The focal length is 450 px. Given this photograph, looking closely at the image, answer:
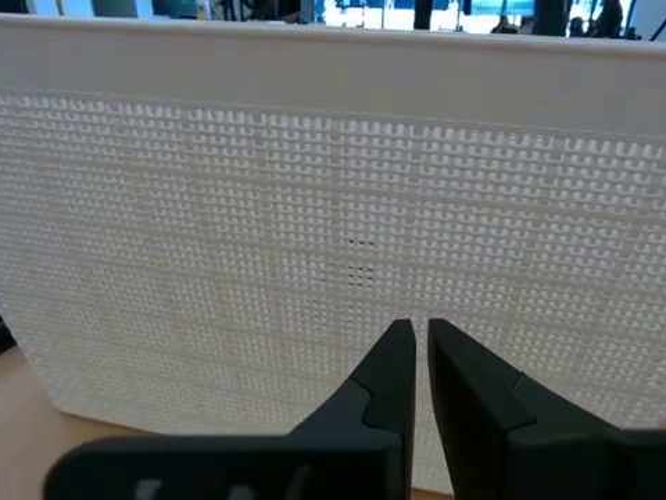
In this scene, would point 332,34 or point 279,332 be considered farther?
point 279,332

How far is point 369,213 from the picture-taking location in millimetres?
157

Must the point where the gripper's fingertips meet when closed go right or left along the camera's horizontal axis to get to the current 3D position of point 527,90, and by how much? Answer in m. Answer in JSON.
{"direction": "right", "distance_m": 0.034}

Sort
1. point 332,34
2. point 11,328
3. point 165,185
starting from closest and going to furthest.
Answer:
1. point 332,34
2. point 165,185
3. point 11,328

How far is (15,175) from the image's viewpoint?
204 millimetres

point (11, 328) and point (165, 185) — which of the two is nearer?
point (165, 185)

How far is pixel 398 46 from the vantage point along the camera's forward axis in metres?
0.126

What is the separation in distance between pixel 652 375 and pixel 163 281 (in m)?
0.204

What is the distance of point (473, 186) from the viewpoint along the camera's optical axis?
140mm

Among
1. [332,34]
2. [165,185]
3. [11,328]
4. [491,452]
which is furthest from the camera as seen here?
[11,328]

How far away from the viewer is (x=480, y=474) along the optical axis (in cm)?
6.7

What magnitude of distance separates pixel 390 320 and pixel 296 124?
0.082 meters

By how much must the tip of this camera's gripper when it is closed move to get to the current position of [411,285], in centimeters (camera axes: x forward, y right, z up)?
(5.8, 0.9, 0.7)

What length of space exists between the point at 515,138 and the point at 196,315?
0.159 m

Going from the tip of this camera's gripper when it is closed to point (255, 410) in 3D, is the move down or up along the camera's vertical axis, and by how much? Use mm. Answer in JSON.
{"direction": "down", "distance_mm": 64}

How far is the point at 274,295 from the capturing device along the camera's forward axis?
0.629 feet

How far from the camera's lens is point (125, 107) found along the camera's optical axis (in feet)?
0.552

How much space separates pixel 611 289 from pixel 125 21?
181 millimetres

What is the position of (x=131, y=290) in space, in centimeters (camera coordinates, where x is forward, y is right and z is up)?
(22.0, -9.4, -1.9)

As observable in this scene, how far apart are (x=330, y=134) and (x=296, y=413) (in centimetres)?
14.8

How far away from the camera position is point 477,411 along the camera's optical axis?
6.7 centimetres

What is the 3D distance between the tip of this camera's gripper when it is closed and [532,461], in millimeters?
59

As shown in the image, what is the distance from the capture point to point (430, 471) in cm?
22.2

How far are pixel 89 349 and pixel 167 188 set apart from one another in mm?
126

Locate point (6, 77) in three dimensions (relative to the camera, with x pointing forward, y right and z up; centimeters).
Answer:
(17.8, -12.1, 6.4)

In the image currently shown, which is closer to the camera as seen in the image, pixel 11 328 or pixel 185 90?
pixel 185 90

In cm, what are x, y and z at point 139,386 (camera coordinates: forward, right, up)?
(26.0, -10.7, -7.6)
